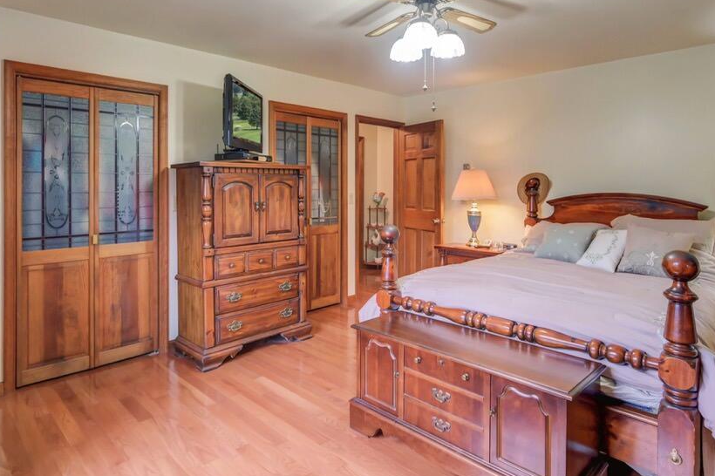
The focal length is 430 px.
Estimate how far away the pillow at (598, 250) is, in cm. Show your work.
Opposite edges: (613, 228), (604, 271)
True size ≈ 32.2 cm
Size in pixels = √((613 - 604)² + (271 - 228)²) = 44 px
Depth = focal length · true size / size in pixels = 430 · 32.2 / 44 = 314.7 cm
